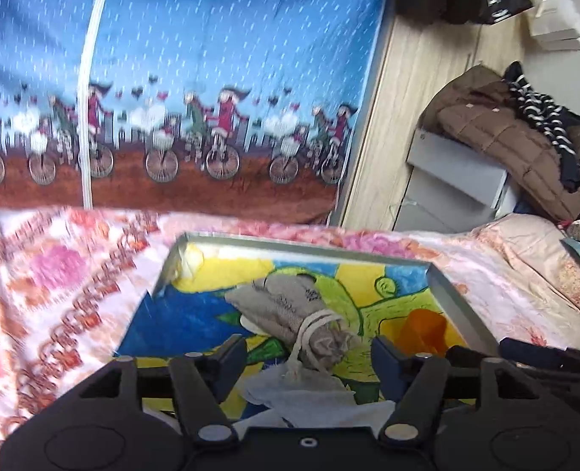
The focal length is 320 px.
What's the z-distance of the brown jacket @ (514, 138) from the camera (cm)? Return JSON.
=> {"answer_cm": 65.1}
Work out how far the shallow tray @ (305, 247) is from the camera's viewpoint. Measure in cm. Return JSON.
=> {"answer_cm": 41.6}
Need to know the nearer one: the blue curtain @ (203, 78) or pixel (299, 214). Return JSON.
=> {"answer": "blue curtain @ (203, 78)"}
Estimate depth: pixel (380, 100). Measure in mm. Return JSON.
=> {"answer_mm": 958}
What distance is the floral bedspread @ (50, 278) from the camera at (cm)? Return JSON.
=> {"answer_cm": 28.9}
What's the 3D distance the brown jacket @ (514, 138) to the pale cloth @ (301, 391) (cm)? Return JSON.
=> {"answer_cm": 81.5}
